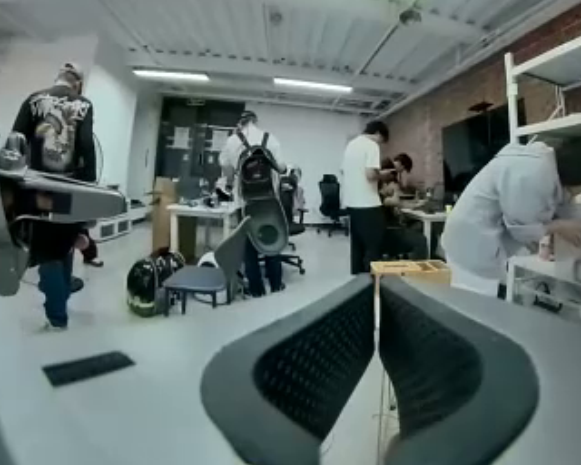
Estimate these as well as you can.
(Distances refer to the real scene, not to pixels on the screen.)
the point at (249, 164) / the point at (422, 97) distance: 11 feet.
lens-to-point at (340, 97) distance: 16 feet.
camera range to the point at (422, 97): 12 feet.
Euclidean distance the point at (304, 62) to the point at (518, 233): 14 feet.
camera depth of the point at (304, 62): 13 feet.
the point at (171, 151) depth (from camera): 20 feet.
the point at (249, 164) distance from lens: 7 feet.
